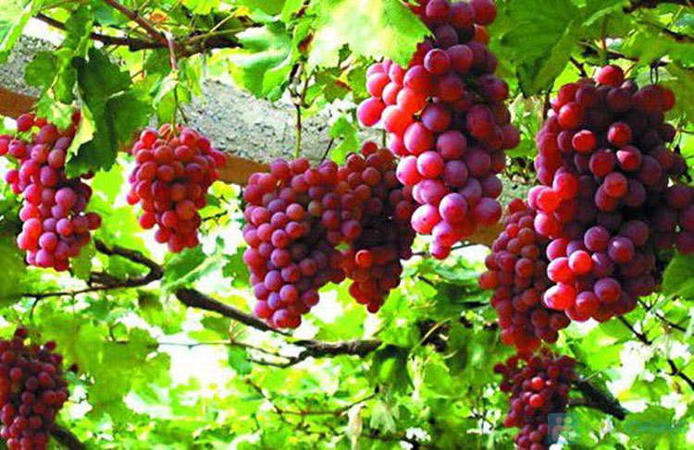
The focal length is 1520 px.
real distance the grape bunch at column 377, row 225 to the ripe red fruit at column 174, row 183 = 0.24 m
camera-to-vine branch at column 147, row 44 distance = 1.95 m
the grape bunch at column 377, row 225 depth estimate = 1.70 m
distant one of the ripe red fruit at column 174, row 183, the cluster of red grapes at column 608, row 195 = the ripe red fruit
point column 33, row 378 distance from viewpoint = 2.57 m
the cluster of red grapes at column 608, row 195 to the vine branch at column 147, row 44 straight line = 0.79 m
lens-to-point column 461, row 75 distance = 1.34 m
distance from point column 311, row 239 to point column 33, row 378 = 1.05 m
